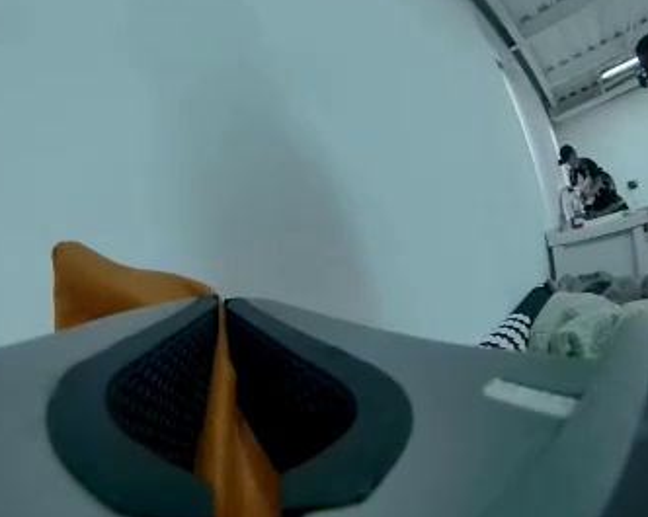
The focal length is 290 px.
In this photo, does the spot at pixel column 389, row 47 lie less than 130cm from the point the shot was taken from? Format: JSON

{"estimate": true}

Could you work out the distance between the spot at pixel column 94, row 88 and the wall at column 88, row 53 in cm? Format: JSON

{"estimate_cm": 4.0}

Which is nearer to us in this shot, the spot at pixel column 469, row 30 or the wall at column 88, row 53? Format: JSON

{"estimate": "wall at column 88, row 53"}

From where this photo was taken, how far away is the spot at pixel column 243, row 252 in cm? Format: JSON

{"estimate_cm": 27.9}

